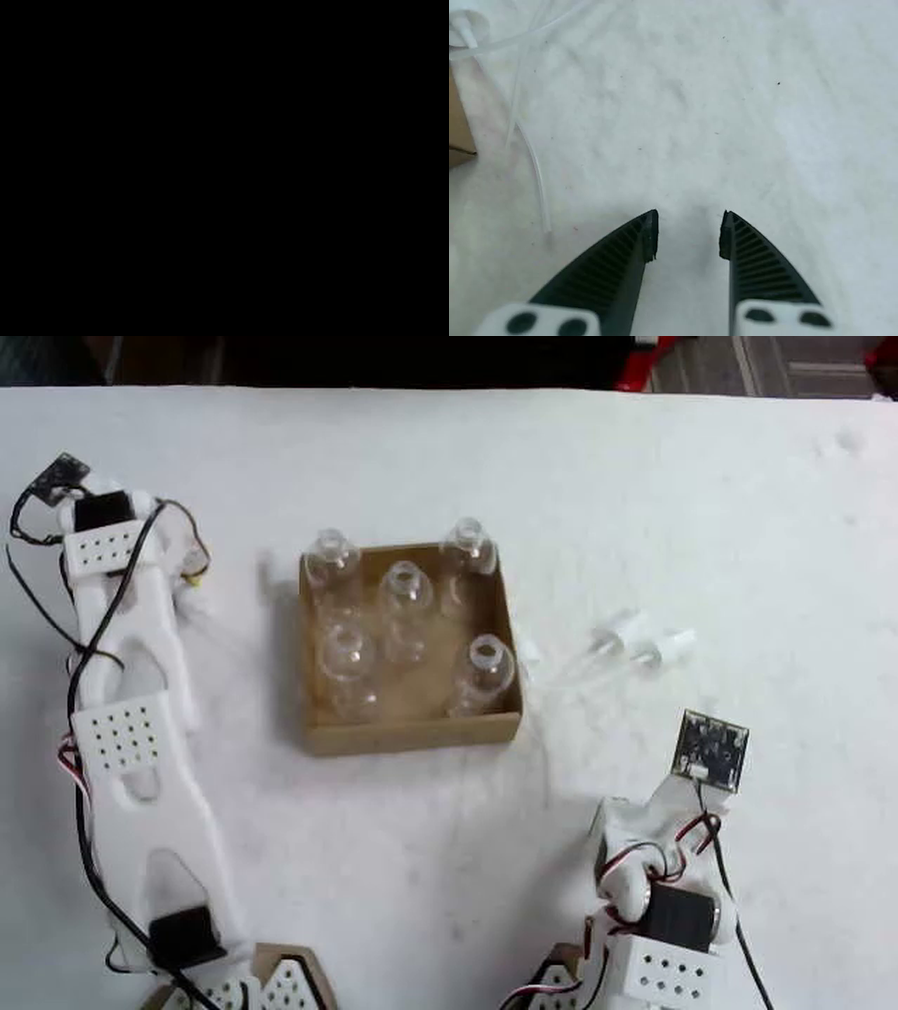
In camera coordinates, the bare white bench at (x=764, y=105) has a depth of 20 centimetres.
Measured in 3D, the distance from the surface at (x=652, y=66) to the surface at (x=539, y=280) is 14 centimetres.
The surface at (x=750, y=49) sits 21 centimetres from the camera.
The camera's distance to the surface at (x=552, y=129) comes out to 19 centimetres.
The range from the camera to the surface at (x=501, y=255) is 18 centimetres.
